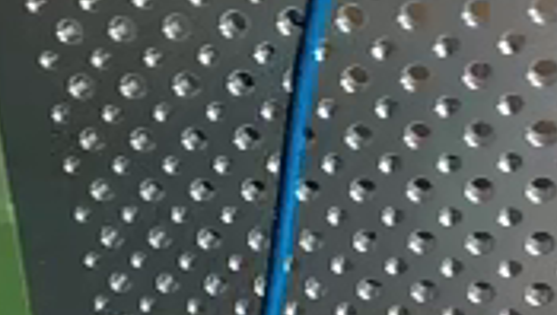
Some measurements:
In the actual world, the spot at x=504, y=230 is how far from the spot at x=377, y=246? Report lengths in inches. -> The distance is about 1.8 inches.
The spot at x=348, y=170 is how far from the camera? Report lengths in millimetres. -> Somewhere near 338 millimetres.
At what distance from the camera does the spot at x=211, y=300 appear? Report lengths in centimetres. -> 37.2 centimetres.
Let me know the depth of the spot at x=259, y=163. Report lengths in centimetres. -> The depth is 34.6 centimetres.
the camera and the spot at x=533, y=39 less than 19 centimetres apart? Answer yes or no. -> No
